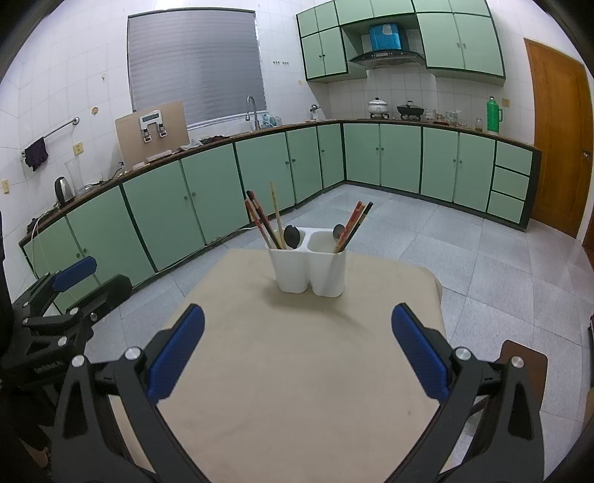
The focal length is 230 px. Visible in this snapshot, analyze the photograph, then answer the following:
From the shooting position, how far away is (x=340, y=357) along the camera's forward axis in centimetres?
34.3

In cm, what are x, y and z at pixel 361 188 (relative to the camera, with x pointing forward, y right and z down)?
(251.7, 72.6, -63.8)

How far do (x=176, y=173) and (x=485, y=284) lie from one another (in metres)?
2.092

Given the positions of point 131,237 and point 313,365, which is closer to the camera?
point 313,365

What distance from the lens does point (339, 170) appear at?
254.2 cm

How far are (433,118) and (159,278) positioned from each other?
2.768 meters

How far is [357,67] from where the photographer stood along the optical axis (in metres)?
2.031

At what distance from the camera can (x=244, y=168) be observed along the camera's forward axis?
168.6 centimetres

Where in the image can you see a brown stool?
(536,369)

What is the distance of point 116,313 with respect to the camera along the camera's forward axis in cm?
114.5

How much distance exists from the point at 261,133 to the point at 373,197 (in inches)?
50.36

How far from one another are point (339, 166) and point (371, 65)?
136.4 cm

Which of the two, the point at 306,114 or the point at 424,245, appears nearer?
the point at 424,245

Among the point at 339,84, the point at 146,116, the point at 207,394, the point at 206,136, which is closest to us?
the point at 207,394

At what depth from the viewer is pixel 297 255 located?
415mm

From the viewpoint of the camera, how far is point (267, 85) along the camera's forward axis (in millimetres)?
2090

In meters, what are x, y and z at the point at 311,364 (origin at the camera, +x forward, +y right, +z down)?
(0.338, 0.022, 0.200)

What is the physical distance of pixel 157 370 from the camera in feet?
0.202
